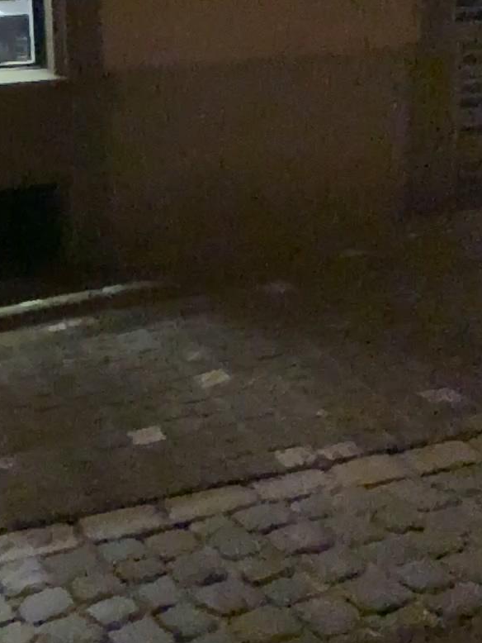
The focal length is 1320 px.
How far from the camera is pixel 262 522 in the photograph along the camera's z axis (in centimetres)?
332

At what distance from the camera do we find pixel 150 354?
14.5ft

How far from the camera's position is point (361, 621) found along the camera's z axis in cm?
282

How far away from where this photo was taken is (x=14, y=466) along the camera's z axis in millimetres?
3684

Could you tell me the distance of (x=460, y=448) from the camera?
3.69m

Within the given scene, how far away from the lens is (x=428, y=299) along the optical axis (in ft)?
15.5

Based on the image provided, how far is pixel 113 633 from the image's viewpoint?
283cm
